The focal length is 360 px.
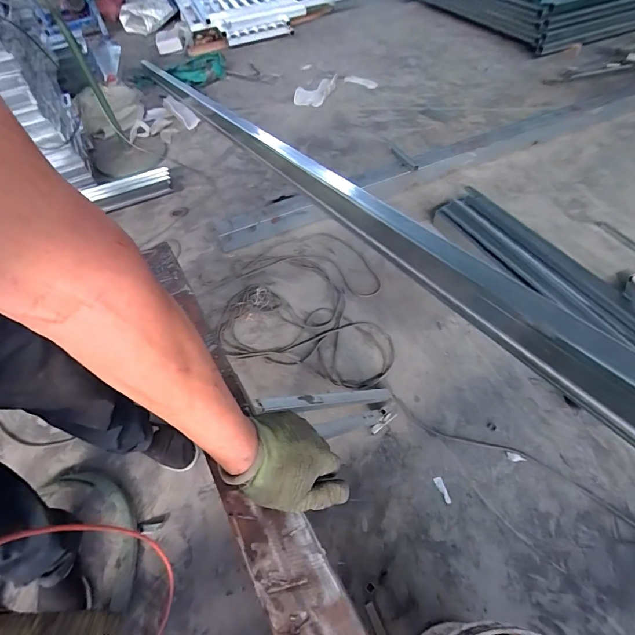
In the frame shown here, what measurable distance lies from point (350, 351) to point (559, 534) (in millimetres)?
753

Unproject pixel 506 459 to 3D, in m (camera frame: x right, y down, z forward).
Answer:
(0.541, 0.407, 1.026)

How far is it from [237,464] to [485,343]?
110.7 cm

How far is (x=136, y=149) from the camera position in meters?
1.989

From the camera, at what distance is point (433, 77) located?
92.73 inches

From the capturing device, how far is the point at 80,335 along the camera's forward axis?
0.817ft

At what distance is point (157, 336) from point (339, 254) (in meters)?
1.326

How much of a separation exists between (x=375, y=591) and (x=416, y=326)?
796 millimetres

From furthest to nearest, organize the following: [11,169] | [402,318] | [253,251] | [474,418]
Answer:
[253,251], [402,318], [474,418], [11,169]

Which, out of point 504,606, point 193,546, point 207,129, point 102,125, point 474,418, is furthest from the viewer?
point 207,129

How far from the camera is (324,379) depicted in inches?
48.24

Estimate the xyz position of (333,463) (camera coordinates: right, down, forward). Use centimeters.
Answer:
(1.9, 17.8, 43.9)

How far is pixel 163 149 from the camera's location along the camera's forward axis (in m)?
2.143

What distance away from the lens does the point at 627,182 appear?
1.621 m

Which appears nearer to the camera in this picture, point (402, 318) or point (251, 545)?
point (251, 545)

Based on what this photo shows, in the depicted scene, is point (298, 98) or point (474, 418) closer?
point (474, 418)

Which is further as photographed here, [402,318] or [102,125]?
[102,125]

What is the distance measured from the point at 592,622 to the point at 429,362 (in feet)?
2.379

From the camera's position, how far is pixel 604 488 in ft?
3.145

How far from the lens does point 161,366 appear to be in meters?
0.274

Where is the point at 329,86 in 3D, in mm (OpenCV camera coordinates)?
(83, -1530, 2378)

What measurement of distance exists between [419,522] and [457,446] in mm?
242

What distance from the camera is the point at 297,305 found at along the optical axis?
143.4cm
